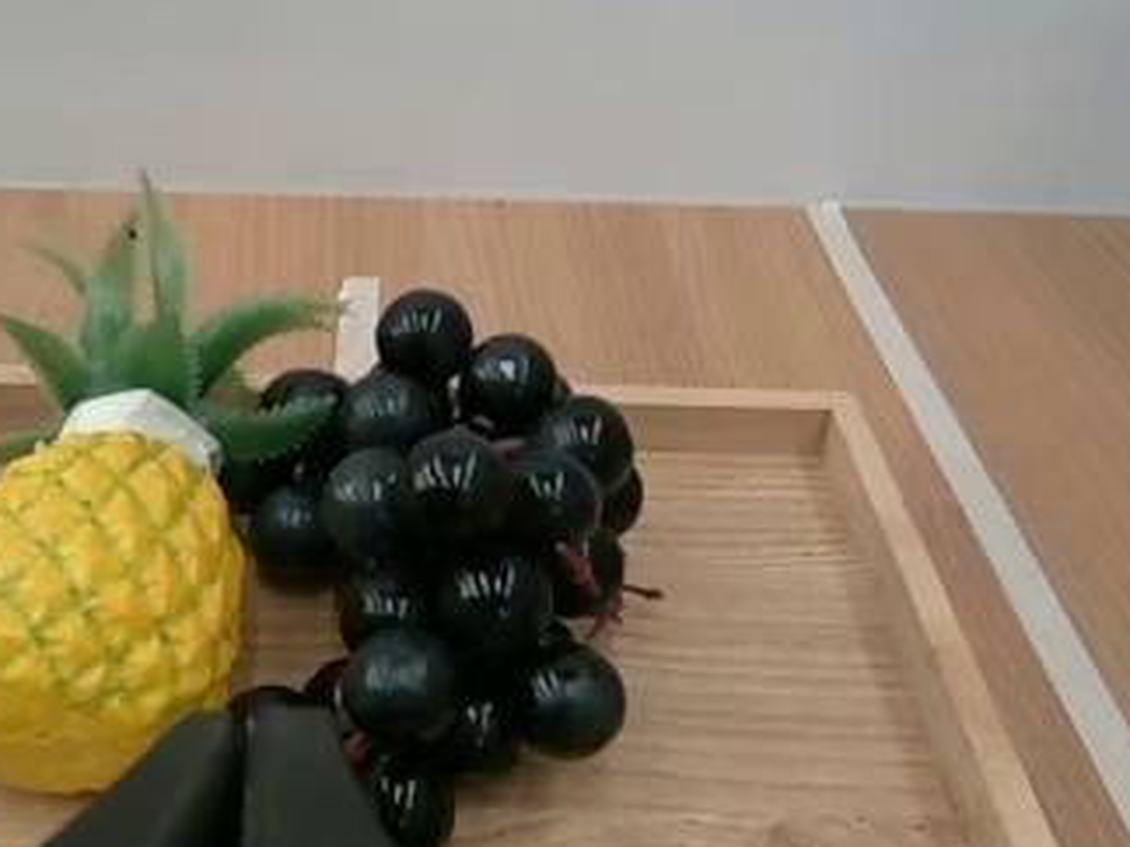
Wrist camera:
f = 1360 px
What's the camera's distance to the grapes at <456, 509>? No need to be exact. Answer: 9 inches.
